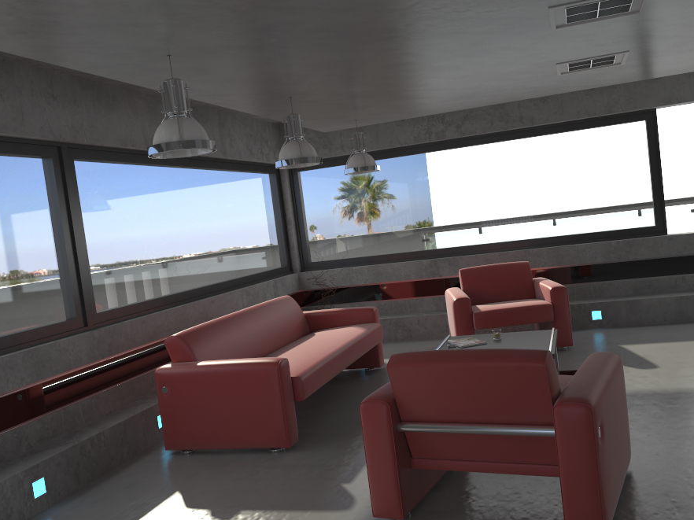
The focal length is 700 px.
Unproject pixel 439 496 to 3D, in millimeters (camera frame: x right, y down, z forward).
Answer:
(513, 1314, 3843)

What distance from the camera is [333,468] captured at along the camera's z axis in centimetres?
451

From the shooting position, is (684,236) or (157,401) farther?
(684,236)

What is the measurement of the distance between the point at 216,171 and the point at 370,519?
17.0 feet

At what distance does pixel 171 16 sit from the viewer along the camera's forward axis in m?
3.35

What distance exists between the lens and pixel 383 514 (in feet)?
11.7

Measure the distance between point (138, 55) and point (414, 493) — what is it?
2.84m

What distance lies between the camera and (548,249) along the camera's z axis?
8.52 metres

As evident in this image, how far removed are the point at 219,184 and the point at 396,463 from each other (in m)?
5.20

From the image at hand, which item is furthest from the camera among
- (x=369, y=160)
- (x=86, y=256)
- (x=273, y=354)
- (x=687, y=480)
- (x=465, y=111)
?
(x=465, y=111)

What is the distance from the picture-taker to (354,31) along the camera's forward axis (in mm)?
3997

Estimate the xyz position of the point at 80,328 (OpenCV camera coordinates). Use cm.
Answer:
(-208, 54, 550)

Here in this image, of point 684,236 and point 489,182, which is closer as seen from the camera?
point 684,236

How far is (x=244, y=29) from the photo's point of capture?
3.70m

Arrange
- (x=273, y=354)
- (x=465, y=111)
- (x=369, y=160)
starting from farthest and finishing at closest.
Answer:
(x=465, y=111)
(x=369, y=160)
(x=273, y=354)

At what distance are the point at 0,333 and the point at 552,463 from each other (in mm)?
3737

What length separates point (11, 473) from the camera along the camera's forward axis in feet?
14.0

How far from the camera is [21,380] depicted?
4.79 meters

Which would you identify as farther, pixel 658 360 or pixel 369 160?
pixel 369 160

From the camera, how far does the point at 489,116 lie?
28.2 ft

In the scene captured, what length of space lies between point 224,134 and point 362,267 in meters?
2.57

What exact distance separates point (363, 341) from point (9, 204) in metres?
3.17

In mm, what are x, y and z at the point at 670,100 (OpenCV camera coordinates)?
(3716, -1833, 7955)
